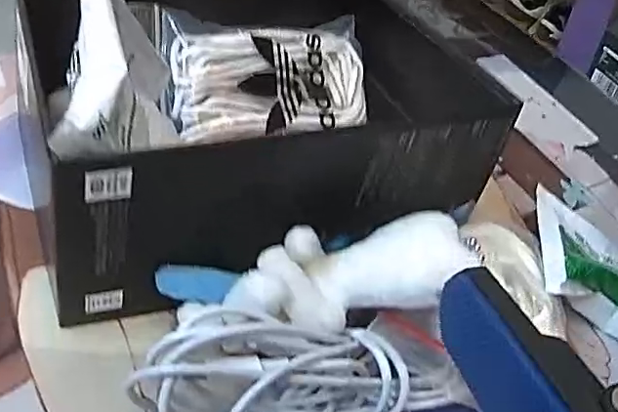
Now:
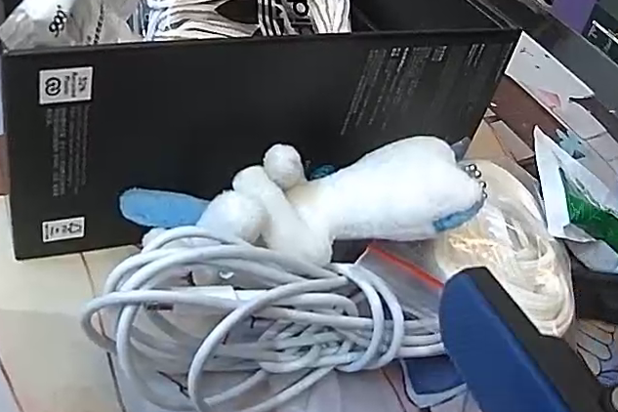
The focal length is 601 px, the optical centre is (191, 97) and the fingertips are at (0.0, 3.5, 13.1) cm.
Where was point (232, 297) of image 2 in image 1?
[259, 367]
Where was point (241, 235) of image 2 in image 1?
[266, 310]
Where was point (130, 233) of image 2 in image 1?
[164, 304]
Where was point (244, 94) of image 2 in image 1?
[266, 179]
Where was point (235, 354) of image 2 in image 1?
out of view
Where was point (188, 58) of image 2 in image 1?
[217, 153]
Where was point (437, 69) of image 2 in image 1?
[443, 146]
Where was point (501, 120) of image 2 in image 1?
[507, 174]
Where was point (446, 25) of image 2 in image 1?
[451, 104]
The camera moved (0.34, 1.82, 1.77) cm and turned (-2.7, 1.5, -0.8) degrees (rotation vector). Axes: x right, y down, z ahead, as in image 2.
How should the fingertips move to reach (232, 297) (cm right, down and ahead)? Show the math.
Match in image 1: (259, 367)
Lens distortion: too large to triangulate
Depth: about 13.2 cm
Right of the camera: about 0.9 cm
Down from the camera: about 4.6 cm
From the fingertips = (right, down, depth) - fingertips = (0.9, 4.6, 13.2) - (0.0, 3.5, 13.1) = (0.9, 1.1, 0.1) cm
Between the fingers? maybe
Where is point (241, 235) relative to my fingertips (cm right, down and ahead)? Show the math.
Match in image 1: (266, 310)
Lens distortion: too large to triangulate
Depth: about 15.0 cm
Right of the camera = (x - centre x) * depth / focal length = (241 - 191) * 15.0 / 601 = 1.2 cm
Down from the camera = (y - centre y) * depth / focal length = (235 - 97) * 15.0 / 601 = 3.4 cm
From the fingertips = (right, down, depth) - fingertips = (1.2, 3.4, 15.0) - (0.0, 3.5, 13.1) = (1.2, -0.1, 1.9) cm
Between the fingers? no
